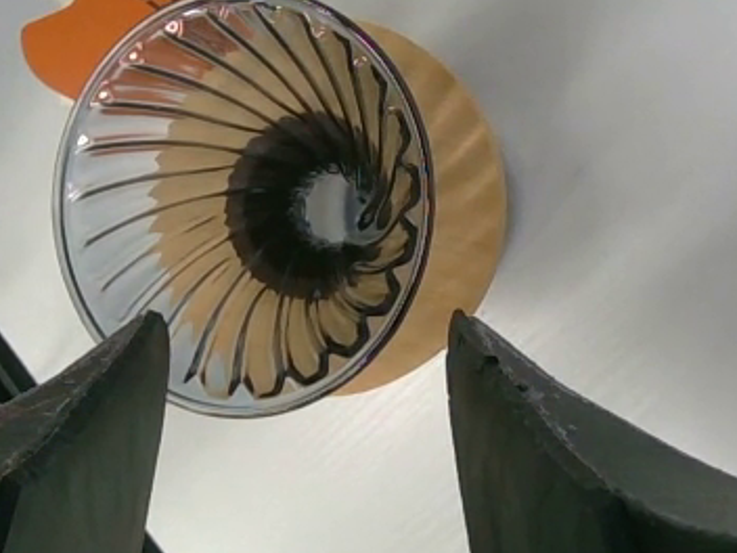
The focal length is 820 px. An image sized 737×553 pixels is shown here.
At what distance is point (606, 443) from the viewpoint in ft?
0.301

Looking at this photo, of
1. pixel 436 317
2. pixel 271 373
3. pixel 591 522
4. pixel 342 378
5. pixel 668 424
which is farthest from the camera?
pixel 668 424

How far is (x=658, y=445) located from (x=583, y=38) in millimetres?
303

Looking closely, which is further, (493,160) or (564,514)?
(493,160)

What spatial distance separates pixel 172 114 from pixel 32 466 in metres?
0.176

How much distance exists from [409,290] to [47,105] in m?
0.341

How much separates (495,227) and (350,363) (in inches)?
2.69

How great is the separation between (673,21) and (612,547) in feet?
1.075

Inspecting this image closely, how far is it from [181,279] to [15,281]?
0.274 meters

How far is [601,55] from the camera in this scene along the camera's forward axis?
0.360 metres

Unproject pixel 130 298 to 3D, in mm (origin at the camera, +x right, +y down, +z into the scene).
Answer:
(-69, 6, 235)

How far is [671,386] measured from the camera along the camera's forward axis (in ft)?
1.182

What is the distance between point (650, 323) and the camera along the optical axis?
1.186 ft

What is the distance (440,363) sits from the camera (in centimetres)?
39.3

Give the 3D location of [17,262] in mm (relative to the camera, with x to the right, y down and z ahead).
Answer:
(-208, -8, 475)

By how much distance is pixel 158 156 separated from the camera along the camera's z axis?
24.4cm

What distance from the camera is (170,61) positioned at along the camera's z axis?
227mm

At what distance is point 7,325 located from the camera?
48.1cm

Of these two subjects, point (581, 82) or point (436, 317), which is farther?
point (581, 82)

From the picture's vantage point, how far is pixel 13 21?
46.7cm

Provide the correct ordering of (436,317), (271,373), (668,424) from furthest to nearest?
1. (668,424)
2. (436,317)
3. (271,373)

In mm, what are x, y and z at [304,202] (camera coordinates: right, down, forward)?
(-21, -25, 271)
